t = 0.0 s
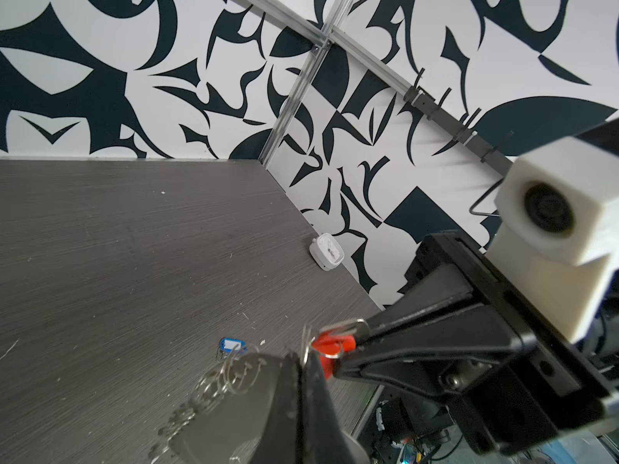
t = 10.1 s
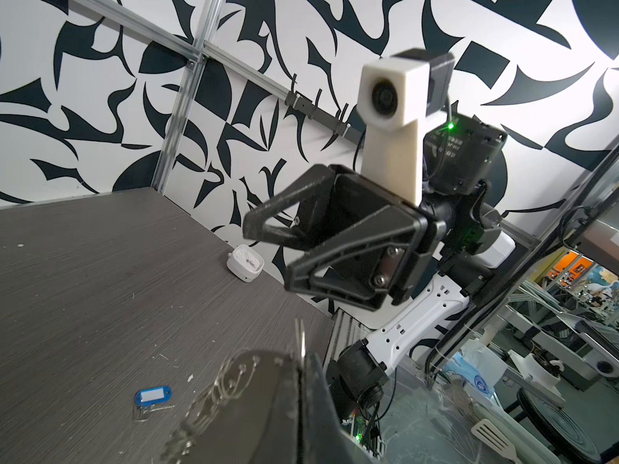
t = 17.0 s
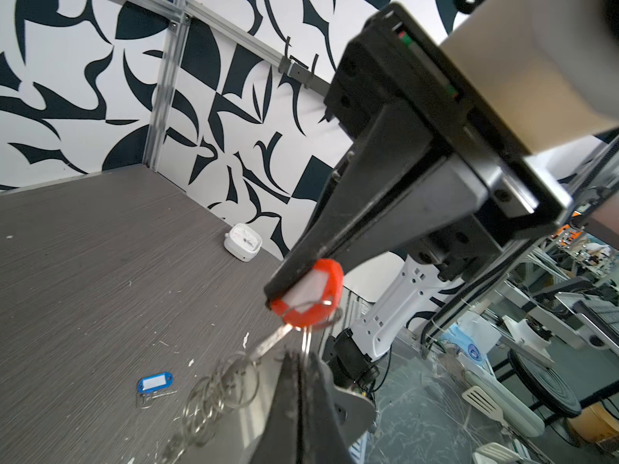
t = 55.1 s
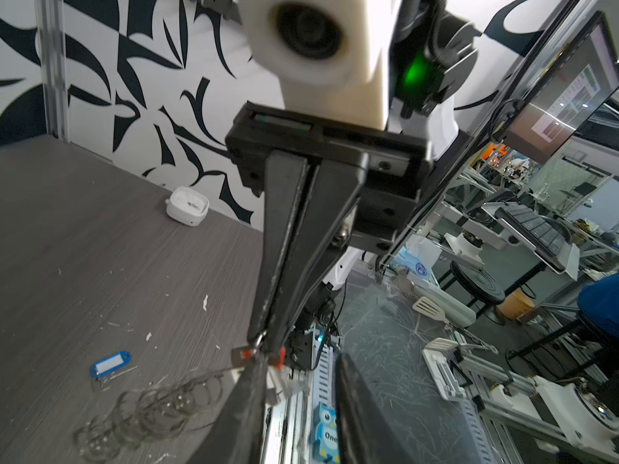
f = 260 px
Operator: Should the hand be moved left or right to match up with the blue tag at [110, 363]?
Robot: left
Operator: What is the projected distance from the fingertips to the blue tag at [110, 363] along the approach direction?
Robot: 194 mm
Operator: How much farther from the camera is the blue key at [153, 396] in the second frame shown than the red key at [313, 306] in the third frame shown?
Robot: 301 mm
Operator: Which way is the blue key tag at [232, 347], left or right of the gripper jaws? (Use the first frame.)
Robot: left
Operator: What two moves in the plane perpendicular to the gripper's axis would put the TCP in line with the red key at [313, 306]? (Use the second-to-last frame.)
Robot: right 5 mm; up 30 mm
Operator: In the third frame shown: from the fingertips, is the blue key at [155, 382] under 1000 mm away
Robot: yes
